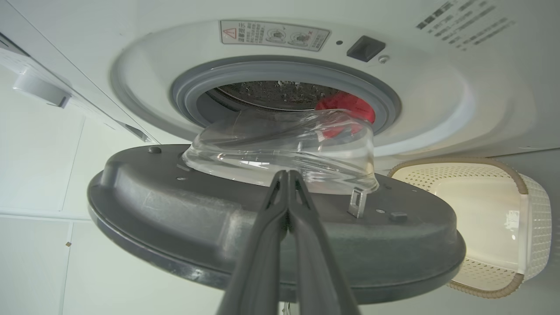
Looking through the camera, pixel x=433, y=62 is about 14.2 cm away.
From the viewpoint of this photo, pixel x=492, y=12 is 9.7 cm away.
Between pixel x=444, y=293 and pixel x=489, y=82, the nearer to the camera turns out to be pixel x=489, y=82.
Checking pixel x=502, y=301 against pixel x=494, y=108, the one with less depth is pixel x=494, y=108.
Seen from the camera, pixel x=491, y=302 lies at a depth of 38.8 cm.
